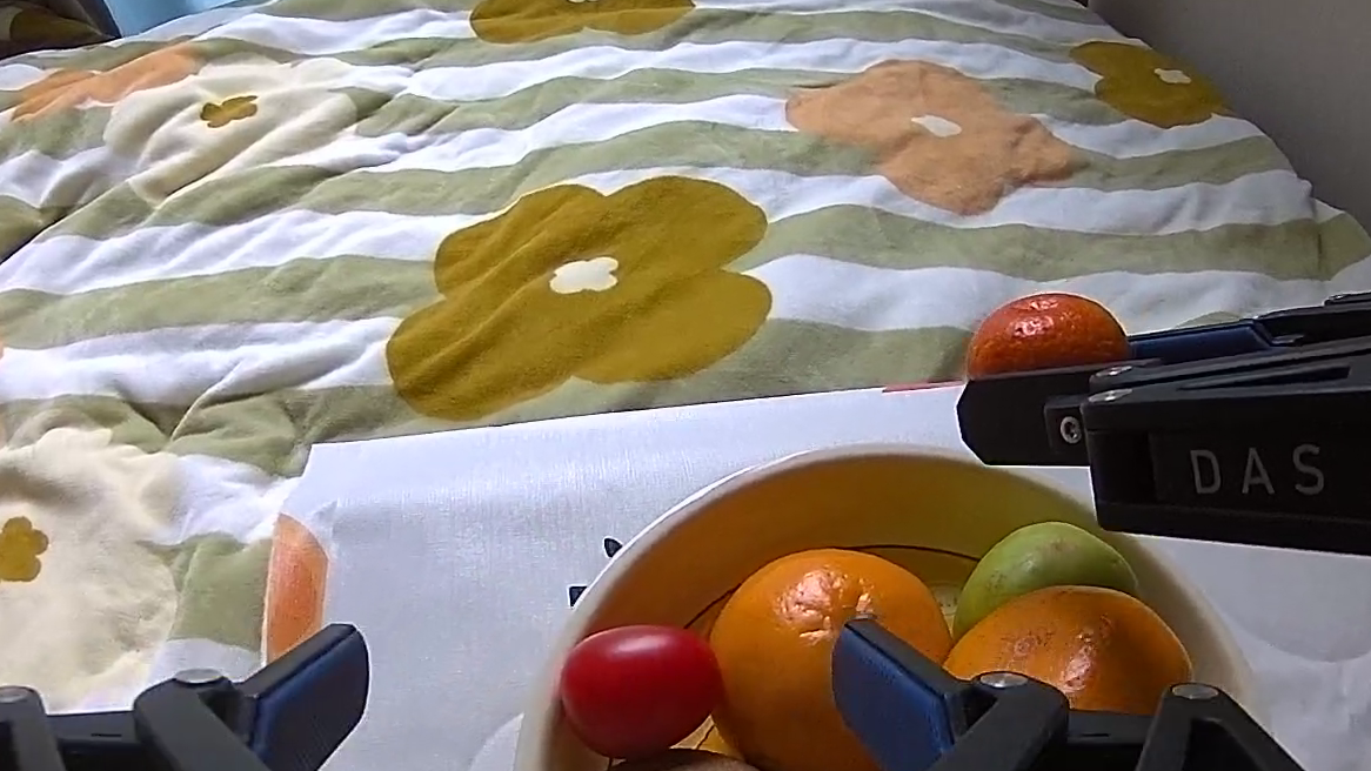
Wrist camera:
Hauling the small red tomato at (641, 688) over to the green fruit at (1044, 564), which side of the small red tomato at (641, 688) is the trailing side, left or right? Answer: left
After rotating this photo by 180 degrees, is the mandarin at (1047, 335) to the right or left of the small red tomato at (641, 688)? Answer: left
